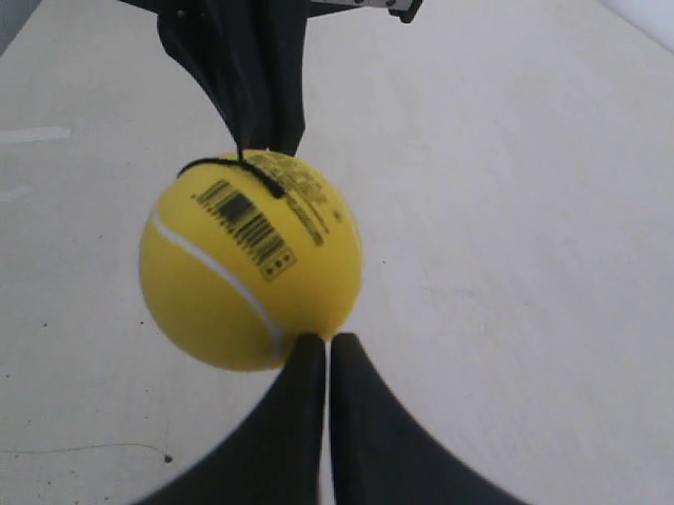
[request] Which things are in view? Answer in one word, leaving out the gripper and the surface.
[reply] Ball
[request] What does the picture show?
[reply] A yellow ball with a white curved line and dark markings sits by the black fingers of a gripper, against a pale surface.
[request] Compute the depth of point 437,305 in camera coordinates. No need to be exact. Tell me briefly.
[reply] Roughly 12 in from the viewpoint.
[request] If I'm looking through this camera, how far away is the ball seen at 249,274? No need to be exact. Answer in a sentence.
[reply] It's roughly 4 in from the lens.
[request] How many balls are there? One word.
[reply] One
